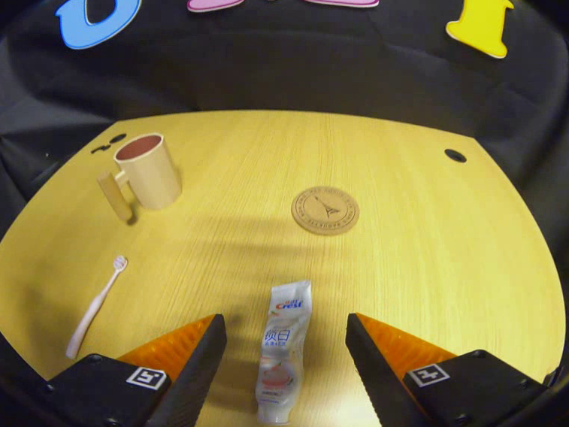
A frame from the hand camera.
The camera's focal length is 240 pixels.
The distance separating the toothbrush at pixel (95, 306) and the round cork coaster at pixel (325, 210) is roughly 0.35 m.
The round cork coaster at pixel (325, 210) is roughly 0.10 m across.
The toothbrush at pixel (95, 306) sits 0.22 m from the camera.
